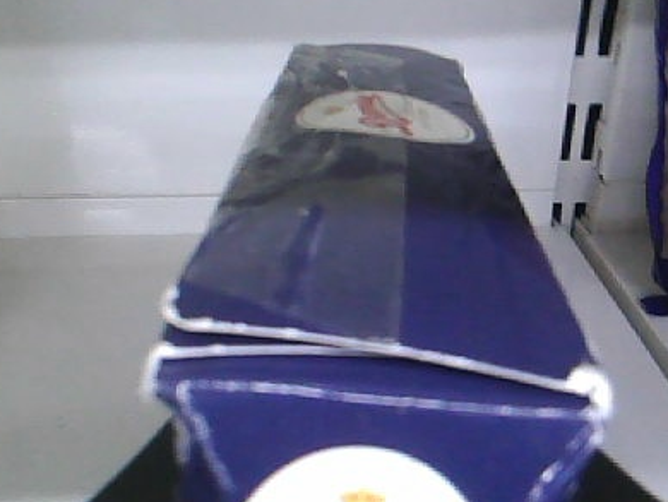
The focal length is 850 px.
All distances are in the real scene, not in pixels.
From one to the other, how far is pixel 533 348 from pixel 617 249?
0.311 m

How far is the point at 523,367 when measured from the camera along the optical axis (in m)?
0.076

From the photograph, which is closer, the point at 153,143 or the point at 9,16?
the point at 9,16

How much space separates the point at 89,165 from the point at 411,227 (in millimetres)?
309

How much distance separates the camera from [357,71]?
174 millimetres

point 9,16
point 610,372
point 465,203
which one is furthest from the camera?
point 9,16

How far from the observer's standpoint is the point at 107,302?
34.4 centimetres

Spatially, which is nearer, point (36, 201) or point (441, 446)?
point (441, 446)

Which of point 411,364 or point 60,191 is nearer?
point 411,364

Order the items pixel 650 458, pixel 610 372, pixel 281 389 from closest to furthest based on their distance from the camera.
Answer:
1. pixel 281 389
2. pixel 650 458
3. pixel 610 372

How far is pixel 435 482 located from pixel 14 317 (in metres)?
0.290

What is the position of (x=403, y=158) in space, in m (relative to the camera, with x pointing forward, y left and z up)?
(0.123, -0.010, 0.013)

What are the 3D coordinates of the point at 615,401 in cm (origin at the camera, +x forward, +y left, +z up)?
(28.0, -9.3, -5.0)

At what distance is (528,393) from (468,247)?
0.085 feet

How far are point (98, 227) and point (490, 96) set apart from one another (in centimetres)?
18.9

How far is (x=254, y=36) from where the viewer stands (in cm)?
35.9

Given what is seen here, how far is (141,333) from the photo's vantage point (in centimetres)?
32.3

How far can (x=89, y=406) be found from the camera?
0.282 m

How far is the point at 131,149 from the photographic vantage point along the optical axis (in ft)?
1.250

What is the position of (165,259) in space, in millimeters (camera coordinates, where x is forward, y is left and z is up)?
(377, 74, -4)

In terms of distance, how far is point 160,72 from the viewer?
36.5cm

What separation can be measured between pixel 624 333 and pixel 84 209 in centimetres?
24.0

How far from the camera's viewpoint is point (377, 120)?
14.0 centimetres
